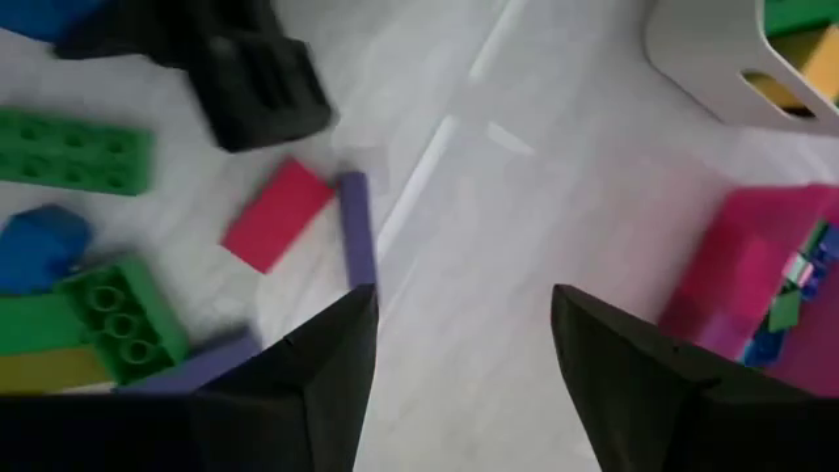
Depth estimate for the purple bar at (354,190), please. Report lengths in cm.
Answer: 23.0 centimetres
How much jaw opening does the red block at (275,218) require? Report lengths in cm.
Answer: 2.9 centimetres
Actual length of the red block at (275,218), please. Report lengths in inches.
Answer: 2.4 inches
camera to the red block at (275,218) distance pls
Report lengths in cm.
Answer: 22.7 centimetres
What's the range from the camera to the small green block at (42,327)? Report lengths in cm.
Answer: 20.8 centimetres
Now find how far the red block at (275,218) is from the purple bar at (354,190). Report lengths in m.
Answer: 0.044 metres
